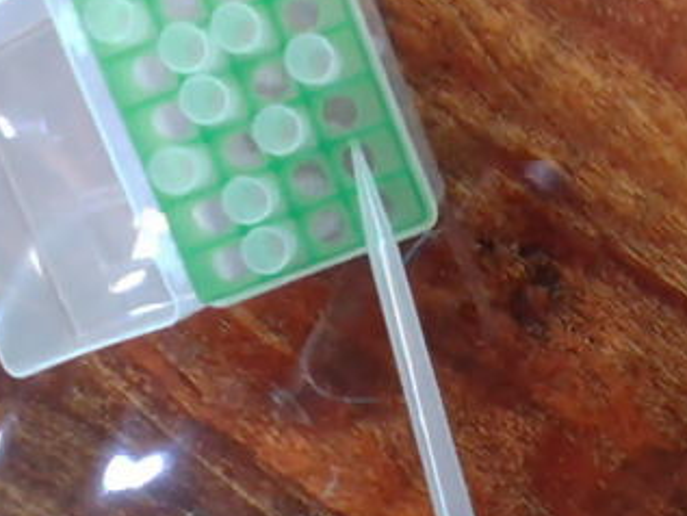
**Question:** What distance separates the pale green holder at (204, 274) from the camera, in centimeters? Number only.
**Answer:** 32.9

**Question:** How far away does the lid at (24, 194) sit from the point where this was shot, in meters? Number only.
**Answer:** 0.416

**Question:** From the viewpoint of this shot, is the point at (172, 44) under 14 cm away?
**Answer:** no

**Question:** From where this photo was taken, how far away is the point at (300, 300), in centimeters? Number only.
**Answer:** 46.7

